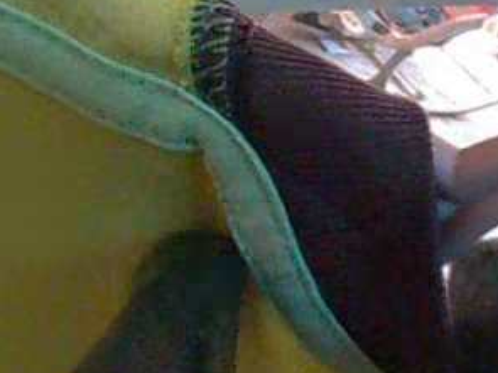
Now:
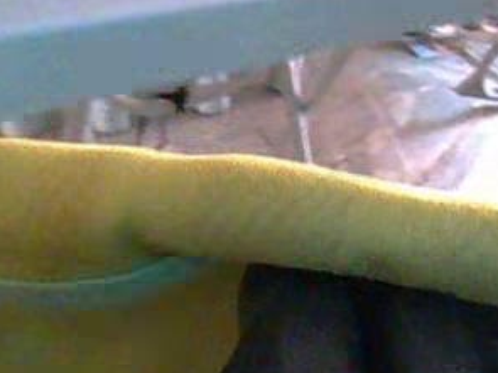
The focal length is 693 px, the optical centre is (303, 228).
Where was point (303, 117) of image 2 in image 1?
hidden
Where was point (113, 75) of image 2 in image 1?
out of view
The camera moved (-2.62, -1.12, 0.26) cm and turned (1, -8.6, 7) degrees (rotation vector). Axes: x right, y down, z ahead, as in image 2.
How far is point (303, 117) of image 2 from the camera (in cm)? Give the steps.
In image 1: hidden, so can't triangulate
Depth ≈ 105.4 cm
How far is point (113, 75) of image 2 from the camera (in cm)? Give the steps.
In image 1: out of view, so can't triangulate
Depth ≈ 36.9 cm
